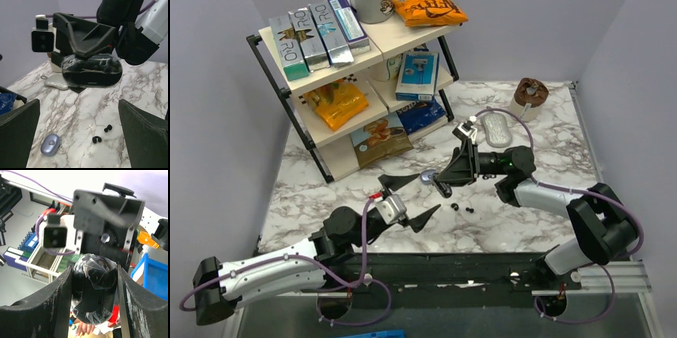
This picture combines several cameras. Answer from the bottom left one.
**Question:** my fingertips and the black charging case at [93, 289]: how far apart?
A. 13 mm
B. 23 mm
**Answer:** B. 23 mm

